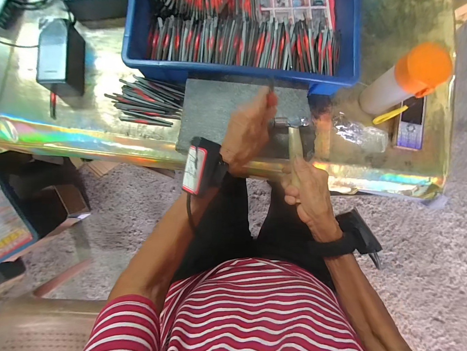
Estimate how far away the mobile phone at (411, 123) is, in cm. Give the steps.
Opposite edges: (413, 97), (408, 149)
Real span across the line of sight ≈ 11.0 cm
Span in pixels = sqrt((413 - 408)^2 + (149 - 97)^2) = 52 px
Focal length ≈ 200 px
Distance from the camera = focal length * real span / span in pixels = 200 * 11.0 / 52 = 42.3 cm
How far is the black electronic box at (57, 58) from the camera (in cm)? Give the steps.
Opposite edges: (61, 18), (60, 96)
Real span across the line of sight ≈ 14.9 cm
Span in pixels = sqrt((61 - 60)^2 + (96 - 18)^2) = 78 px
Distance from the camera = focal length * real span / span in pixels = 200 * 14.9 / 78 = 38.2 cm
